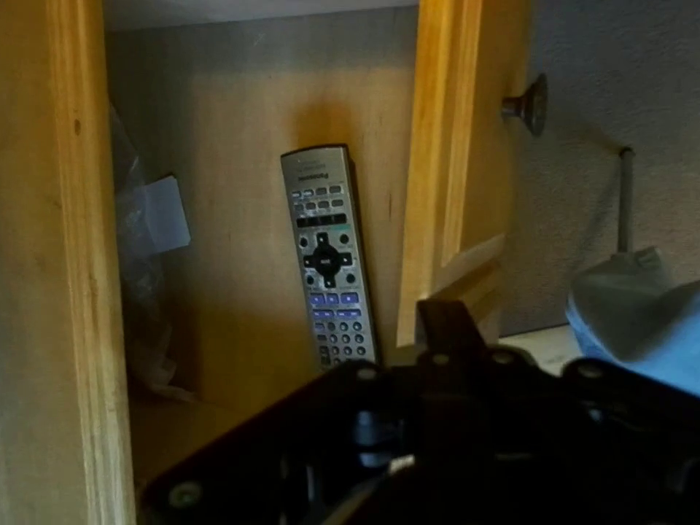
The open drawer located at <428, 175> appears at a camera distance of 236 millimetres.
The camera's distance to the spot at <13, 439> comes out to 345 millimetres.
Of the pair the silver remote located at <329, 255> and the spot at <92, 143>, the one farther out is the silver remote located at <329, 255>.
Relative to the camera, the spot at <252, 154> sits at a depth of 420 millimetres.
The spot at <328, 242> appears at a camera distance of 379 millimetres.
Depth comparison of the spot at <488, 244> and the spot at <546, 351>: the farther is the spot at <546, 351>.
